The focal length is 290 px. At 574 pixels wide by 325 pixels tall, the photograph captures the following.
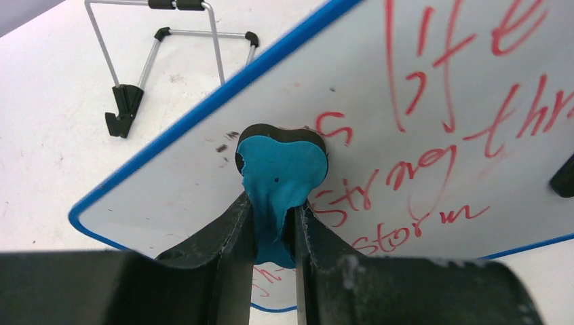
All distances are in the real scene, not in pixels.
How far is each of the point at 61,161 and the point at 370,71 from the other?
456mm

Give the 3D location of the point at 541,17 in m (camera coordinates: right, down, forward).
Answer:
(0.083, -0.047, 0.096)

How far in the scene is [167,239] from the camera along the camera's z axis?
0.187 meters

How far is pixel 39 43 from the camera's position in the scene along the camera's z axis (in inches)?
18.87

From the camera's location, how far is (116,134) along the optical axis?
14.82 inches

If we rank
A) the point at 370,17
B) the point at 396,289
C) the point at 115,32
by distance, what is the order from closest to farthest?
the point at 396,289 → the point at 370,17 → the point at 115,32

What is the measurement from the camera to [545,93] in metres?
0.113

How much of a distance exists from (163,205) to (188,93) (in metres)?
0.261

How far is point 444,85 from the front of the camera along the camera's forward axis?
0.112 metres

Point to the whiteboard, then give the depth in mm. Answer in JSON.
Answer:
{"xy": [338, 68], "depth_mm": 108}

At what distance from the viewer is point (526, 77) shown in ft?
0.357

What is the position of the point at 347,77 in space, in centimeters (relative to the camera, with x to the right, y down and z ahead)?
(2.3, -3.2, 11.0)

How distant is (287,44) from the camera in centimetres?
10.7

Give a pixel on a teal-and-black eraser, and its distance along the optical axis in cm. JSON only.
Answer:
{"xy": [280, 163], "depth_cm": 12.2}

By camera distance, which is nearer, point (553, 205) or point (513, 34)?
point (513, 34)

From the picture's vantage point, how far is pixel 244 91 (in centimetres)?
11.9

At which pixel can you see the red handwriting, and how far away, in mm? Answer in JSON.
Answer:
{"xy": [399, 173], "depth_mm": 145}

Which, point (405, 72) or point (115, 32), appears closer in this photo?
point (405, 72)

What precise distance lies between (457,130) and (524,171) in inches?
1.89

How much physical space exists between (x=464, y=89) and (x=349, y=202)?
0.078 m

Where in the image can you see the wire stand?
(120, 111)
